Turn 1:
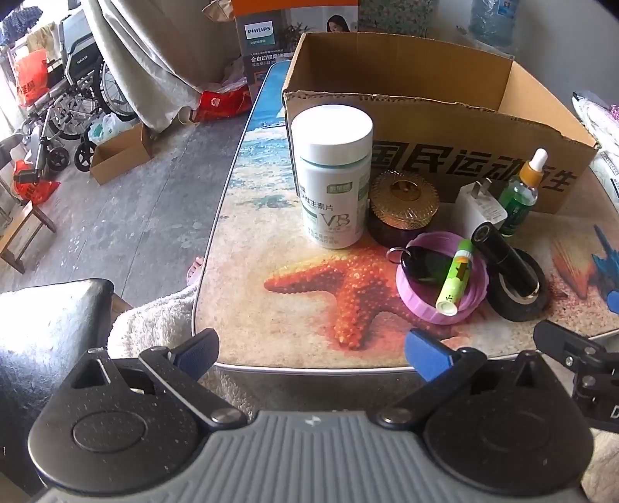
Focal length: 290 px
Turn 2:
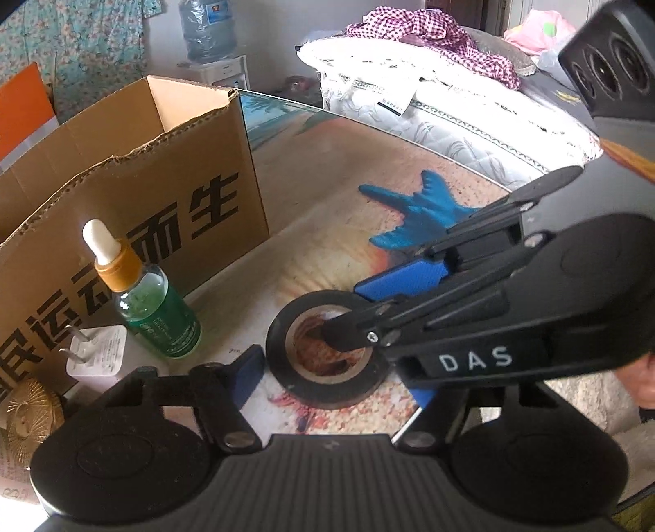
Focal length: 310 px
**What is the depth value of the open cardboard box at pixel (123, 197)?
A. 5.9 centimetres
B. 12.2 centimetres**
B

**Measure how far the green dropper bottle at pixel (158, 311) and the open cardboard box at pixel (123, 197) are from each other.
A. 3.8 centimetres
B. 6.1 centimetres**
B

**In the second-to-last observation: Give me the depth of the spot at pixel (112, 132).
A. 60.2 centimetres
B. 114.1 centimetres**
B

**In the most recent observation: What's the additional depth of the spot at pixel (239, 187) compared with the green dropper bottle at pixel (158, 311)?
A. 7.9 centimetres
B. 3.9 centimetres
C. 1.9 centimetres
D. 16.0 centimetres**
B

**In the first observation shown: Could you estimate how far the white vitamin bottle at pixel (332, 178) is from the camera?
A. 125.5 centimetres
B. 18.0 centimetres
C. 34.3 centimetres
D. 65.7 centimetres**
B

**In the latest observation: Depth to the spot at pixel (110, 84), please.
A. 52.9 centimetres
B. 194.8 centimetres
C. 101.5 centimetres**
C

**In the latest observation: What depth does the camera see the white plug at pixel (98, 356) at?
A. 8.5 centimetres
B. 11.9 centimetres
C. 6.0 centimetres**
B

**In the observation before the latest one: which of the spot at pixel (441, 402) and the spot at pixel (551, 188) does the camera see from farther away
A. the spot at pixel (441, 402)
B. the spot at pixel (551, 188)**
B

